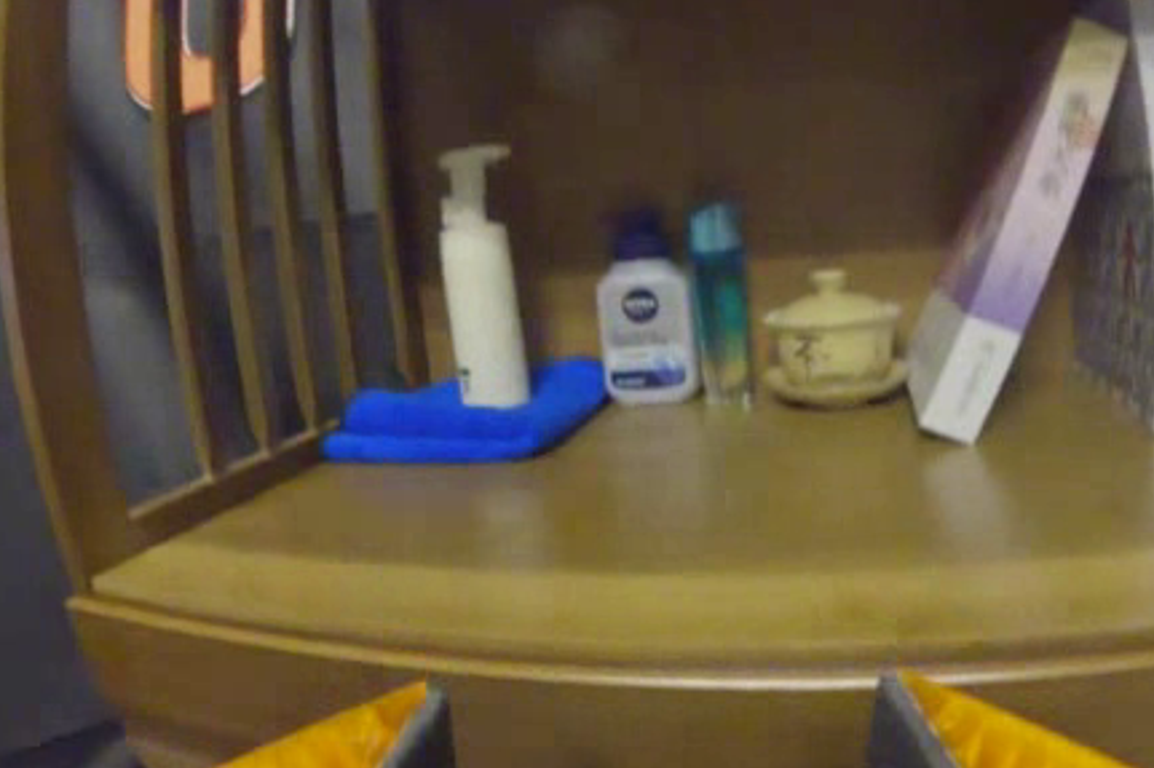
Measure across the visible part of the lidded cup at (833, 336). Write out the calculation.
Actual size: about 7.9 cm
Opposite edges: (762, 340), (898, 334)
Size in the image = sqrt((898 - 762)^2 + (340 - 334)^2) = 136 px
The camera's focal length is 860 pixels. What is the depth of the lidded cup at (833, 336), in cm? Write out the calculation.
Depth = focal length * actual size / size in the image = 860 * 7.9 / 136 = 50.0 cm
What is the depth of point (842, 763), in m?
0.215
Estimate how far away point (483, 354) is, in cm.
53.4
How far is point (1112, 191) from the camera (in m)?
0.405
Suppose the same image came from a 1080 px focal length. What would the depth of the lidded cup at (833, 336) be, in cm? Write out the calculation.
Depth = focal length * actual size / size in the image = 1080 * 7.9 / 136 = 62.7 cm
